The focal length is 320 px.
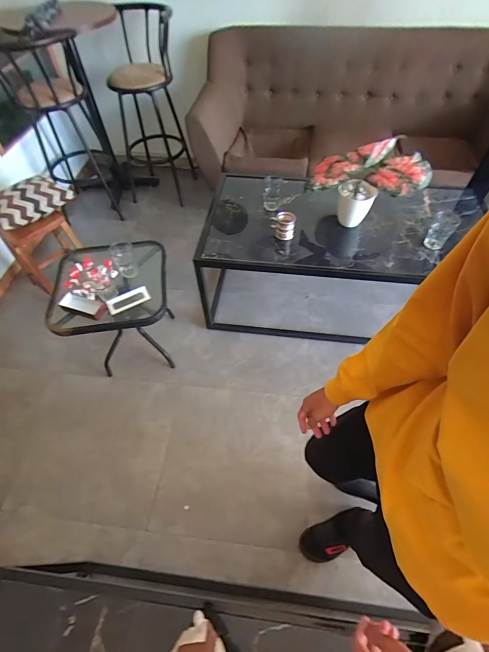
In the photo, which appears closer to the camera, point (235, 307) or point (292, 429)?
point (292, 429)

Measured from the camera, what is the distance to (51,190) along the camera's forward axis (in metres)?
1.580

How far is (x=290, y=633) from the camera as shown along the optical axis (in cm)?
66.5

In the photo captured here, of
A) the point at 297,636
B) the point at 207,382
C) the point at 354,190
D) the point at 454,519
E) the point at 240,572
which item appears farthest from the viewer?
the point at 207,382

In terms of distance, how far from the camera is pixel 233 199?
149.5cm

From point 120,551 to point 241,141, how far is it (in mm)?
2084

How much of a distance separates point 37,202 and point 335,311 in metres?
1.584

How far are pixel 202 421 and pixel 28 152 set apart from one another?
6.931 feet

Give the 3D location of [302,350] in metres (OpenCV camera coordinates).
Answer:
(0.287, 0.122, 1.595)

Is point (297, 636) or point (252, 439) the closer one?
point (297, 636)

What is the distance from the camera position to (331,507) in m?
1.209

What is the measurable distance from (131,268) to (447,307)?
1.173m

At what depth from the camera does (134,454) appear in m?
1.360

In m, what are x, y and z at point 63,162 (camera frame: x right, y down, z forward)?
(-1.305, -1.179, 2.327)

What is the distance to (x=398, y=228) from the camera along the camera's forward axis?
1.344 meters

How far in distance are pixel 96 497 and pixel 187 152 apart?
242.7 centimetres

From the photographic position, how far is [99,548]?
1.173 meters

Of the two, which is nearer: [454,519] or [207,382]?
[454,519]

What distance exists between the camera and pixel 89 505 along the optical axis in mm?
1260

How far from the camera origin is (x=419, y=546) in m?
0.410

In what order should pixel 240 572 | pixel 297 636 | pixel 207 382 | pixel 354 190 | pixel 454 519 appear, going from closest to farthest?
pixel 454 519, pixel 297 636, pixel 240 572, pixel 354 190, pixel 207 382

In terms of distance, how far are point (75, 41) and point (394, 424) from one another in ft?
8.332

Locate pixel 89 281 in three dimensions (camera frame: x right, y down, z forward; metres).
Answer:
(-0.592, -0.169, 1.235)
